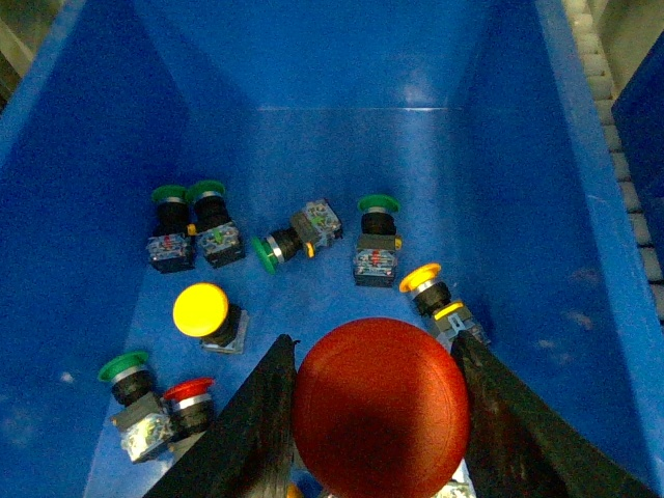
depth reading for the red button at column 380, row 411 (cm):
8.4
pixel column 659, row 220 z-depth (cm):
37.4
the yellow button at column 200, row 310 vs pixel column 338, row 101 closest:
yellow button at column 200, row 310
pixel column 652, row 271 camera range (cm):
37.0
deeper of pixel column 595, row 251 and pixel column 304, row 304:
pixel column 304, row 304
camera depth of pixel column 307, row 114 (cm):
46.7
